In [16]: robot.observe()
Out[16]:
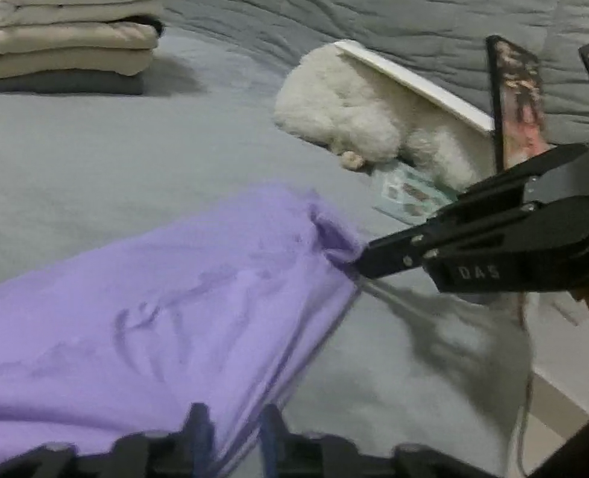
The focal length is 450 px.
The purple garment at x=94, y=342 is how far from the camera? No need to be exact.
approx. 7 in
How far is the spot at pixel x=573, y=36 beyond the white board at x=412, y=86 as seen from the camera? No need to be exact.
approx. 3 in
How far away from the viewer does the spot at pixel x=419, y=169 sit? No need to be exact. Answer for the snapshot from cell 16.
approx. 18 in
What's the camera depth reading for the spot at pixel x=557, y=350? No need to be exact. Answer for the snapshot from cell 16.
approx. 34 in
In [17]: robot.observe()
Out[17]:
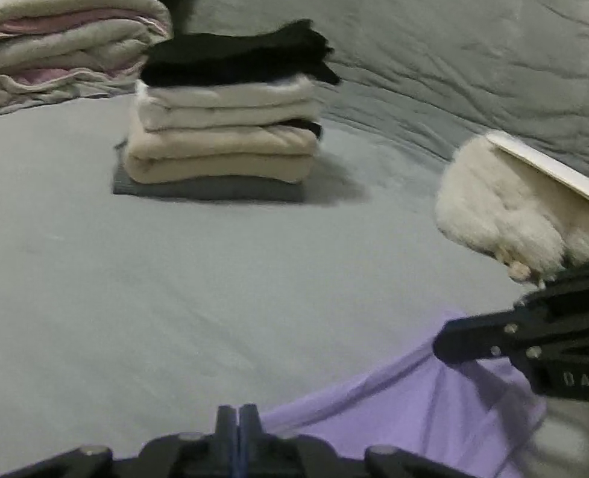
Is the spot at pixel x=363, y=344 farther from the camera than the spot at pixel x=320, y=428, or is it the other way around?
the spot at pixel x=363, y=344
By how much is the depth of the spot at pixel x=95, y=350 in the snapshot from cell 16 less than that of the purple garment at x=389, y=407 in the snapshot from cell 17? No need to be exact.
2 in
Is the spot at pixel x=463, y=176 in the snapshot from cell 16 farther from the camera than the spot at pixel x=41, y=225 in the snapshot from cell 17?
yes
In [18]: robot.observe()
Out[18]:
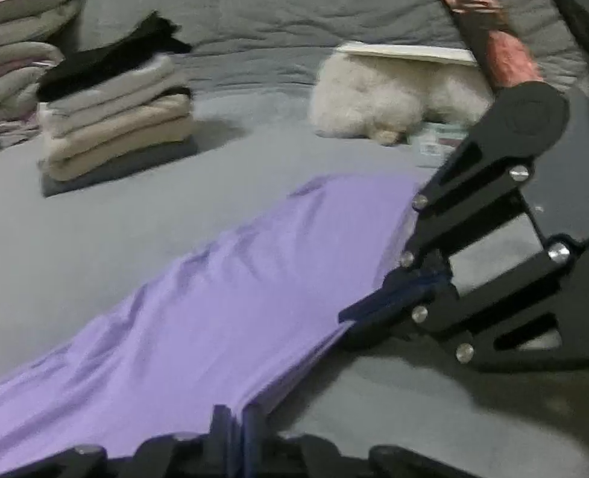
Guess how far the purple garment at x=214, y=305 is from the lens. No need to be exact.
approx. 10 in
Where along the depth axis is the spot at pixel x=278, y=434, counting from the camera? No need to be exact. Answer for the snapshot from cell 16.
approx. 4 in
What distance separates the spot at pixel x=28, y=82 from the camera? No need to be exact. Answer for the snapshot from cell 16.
approx. 15 in
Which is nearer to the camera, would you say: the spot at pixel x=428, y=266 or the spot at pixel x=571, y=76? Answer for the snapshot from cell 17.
the spot at pixel x=428, y=266
